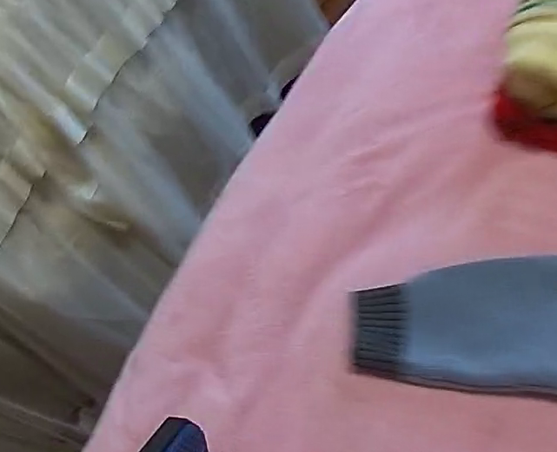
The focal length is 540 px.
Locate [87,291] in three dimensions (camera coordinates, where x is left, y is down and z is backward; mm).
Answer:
(345, 106, -910)

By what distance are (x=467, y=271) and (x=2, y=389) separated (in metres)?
0.844

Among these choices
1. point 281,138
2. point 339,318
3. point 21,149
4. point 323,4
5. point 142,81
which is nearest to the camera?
point 339,318

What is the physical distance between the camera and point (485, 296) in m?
0.405

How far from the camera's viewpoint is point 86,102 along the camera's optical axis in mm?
854

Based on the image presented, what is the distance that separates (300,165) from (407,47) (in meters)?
0.208

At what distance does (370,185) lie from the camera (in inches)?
20.67

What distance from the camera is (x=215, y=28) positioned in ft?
3.733

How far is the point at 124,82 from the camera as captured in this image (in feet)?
3.063

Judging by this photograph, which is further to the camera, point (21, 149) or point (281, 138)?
point (21, 149)

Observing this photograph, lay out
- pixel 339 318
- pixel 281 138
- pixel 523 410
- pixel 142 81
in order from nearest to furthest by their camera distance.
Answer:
pixel 523 410 → pixel 339 318 → pixel 281 138 → pixel 142 81

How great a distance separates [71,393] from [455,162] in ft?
2.790

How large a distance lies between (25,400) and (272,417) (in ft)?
2.290

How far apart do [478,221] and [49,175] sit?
0.676 m

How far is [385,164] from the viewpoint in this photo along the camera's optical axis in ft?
1.751

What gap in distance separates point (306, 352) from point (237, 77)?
917mm

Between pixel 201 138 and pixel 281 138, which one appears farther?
pixel 201 138

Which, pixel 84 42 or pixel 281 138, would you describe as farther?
pixel 84 42

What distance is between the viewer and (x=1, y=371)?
0.853 metres

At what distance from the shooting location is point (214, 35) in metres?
1.141

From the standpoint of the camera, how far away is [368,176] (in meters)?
0.531

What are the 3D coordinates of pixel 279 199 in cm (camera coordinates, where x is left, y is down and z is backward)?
(0.0, -2.8, -55.5)

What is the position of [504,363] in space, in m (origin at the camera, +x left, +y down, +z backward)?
(-0.168, 0.104, -0.369)
